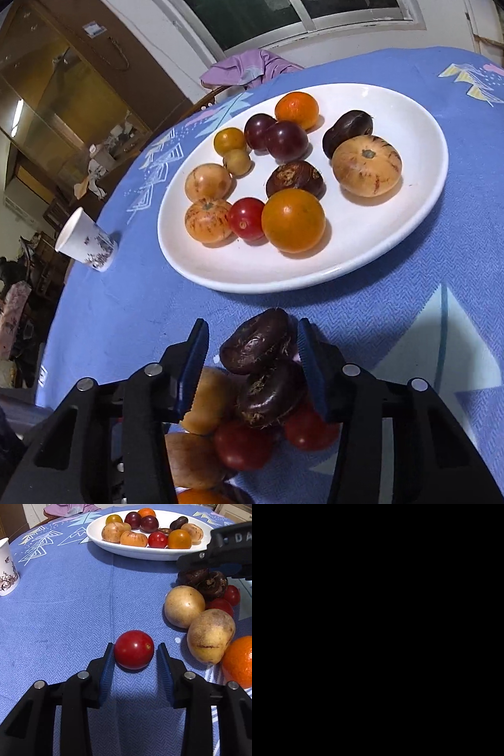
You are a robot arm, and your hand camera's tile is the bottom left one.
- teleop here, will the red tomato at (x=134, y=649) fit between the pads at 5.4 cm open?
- yes
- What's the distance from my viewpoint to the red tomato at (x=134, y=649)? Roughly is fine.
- The red tomato at (x=134, y=649) sits about 10 cm away.
